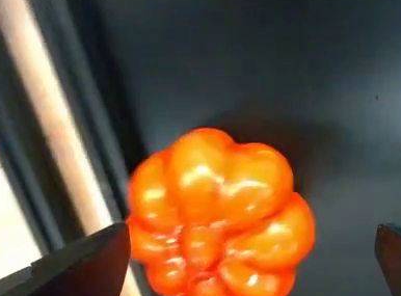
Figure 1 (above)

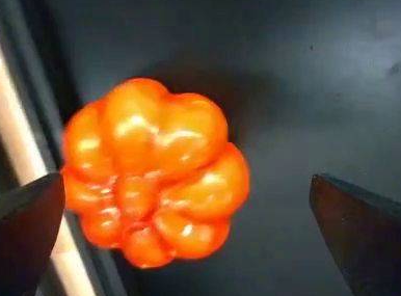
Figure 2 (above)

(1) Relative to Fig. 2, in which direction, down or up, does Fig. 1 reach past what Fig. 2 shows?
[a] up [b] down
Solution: [a] up
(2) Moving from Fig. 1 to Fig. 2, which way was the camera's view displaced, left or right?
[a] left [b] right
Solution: [b] right
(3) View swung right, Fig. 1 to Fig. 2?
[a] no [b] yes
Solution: [b] yes
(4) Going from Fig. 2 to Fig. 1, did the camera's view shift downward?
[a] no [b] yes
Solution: [a] no
